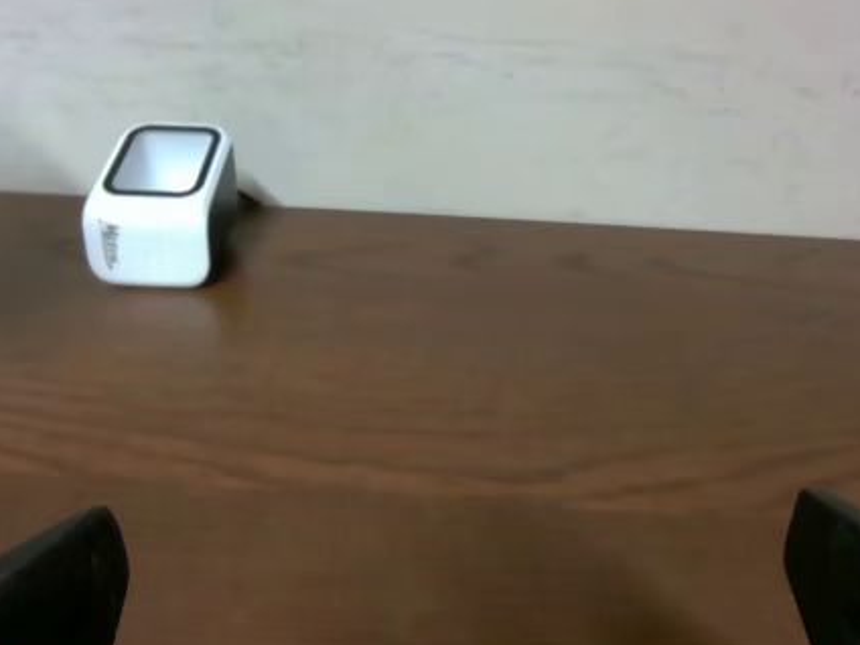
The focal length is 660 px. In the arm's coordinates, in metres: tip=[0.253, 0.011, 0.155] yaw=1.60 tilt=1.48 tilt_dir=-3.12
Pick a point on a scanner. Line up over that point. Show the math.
Scanner: pixel (159, 207)
Where the gripper would land: below the image
Error right in the image ≈ -0.194 m
Error up in the image ≈ 0.366 m
Image right, in the arm's axes = (cos(yaw), sin(yaw)) = (cos(1.60), sin(1.60)) = (-0.029, 1.000)
Image up, in the arm's axes = (-sin(yaw), cos(yaw)) = (-1.000, -0.029)
Move = error right * image right + error up * image up = -0.194 * (-0.029, 1.000) + 0.366 * (-1.000, -0.029) = (-0.360, -0.205) m
New position = tip + move = (0.253, 0.011) + (-0.360, -0.205) = (-0.107, -0.194) m
Length of the move = sqrt((-0.360)^2 + (-0.205)^2) = 0.414 m
Lined up before the move (within 0.02 m)? 0.414 >= 0.02, so no
